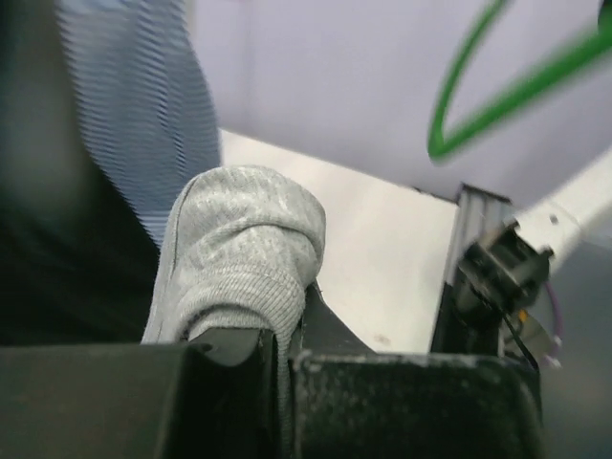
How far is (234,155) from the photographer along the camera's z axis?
2.415 feet

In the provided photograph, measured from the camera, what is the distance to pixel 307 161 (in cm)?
74.7

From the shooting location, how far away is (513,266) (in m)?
0.389

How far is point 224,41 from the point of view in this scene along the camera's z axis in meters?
0.724

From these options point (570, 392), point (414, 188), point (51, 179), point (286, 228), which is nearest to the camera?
point (286, 228)

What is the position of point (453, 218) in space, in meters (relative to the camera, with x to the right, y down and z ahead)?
(0.265, -0.027, 0.663)

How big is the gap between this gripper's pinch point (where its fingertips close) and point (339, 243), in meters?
0.447

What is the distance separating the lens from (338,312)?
500 mm

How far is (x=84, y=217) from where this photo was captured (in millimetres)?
325

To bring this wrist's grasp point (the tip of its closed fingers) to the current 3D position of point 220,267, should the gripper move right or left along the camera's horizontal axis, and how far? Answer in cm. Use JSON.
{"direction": "left", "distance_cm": 1.8}

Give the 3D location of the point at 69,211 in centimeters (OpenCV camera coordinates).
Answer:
(-19.7, -1.8, 31.3)

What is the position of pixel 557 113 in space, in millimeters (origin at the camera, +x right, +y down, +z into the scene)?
(400, -190, 585)

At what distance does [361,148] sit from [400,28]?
0.227 metres

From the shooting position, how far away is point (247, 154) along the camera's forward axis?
743 mm

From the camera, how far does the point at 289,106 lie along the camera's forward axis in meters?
0.758

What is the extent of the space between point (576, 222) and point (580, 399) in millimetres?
223

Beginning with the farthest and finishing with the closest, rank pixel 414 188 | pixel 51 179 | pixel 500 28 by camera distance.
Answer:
pixel 414 188 → pixel 500 28 → pixel 51 179

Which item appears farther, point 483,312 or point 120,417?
point 483,312

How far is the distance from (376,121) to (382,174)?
4.43 inches

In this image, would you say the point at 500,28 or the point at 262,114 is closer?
the point at 500,28

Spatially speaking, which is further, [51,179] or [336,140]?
[336,140]

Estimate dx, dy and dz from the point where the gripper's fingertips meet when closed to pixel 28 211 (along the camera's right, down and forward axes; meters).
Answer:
(-0.214, -0.035, 0.145)

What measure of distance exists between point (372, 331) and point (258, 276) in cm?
41.7

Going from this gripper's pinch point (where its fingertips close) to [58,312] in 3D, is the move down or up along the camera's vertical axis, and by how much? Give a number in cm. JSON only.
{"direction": "down", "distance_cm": 6.1}

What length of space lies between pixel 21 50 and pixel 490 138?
25.68 inches

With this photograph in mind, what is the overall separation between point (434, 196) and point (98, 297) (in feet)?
1.956

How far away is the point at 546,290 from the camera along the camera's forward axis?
560 mm
